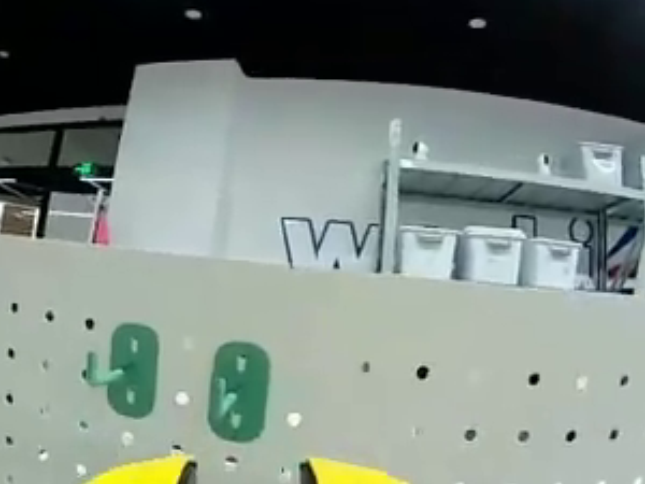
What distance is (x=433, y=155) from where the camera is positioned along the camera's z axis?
2.81 meters

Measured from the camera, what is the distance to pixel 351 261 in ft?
8.98

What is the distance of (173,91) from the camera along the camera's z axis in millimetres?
2775

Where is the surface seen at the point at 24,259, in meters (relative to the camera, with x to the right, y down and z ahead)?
(-0.153, 0.009, 0.199)

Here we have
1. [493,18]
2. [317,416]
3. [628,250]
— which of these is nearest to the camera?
[317,416]

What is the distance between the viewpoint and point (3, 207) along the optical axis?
134.55 inches

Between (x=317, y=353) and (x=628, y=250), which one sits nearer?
(x=317, y=353)

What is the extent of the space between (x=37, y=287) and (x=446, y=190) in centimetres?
246.1

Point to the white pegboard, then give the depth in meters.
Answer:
(560, 429), 0.172 meters

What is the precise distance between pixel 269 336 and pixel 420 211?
2630 millimetres

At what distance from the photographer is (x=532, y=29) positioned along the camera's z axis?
2.19 m

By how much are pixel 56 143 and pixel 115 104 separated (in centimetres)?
69.0

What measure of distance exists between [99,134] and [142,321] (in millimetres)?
3879

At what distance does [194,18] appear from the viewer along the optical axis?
239.8 centimetres

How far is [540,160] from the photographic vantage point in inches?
85.39

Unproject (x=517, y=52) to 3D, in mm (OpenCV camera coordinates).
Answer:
(1228, -1129, 2428)

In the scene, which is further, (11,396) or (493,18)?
(493,18)

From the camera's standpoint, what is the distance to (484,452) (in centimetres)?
17.3
